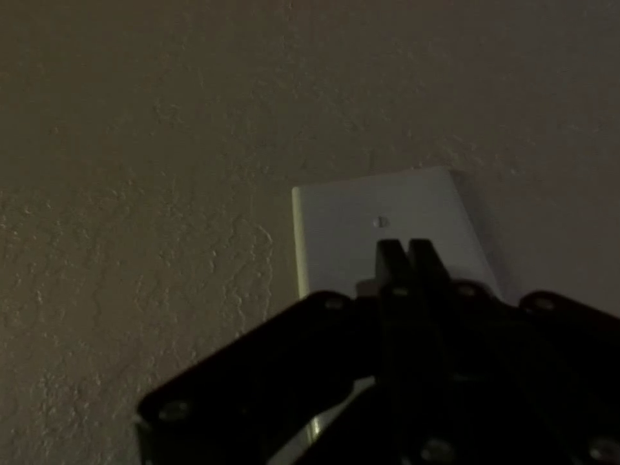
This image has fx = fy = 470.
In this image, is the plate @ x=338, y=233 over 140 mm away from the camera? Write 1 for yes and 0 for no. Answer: 1
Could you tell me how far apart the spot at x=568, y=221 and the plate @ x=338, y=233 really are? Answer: 105 mm
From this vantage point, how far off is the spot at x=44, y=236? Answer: 249 mm
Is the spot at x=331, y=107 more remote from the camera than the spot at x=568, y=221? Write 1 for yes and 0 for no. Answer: 1
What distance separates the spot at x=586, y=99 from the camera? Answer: 268 mm
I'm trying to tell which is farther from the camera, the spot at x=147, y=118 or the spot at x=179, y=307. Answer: the spot at x=147, y=118
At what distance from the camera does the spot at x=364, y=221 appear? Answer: 224 mm
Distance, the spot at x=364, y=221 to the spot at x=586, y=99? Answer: 157 mm
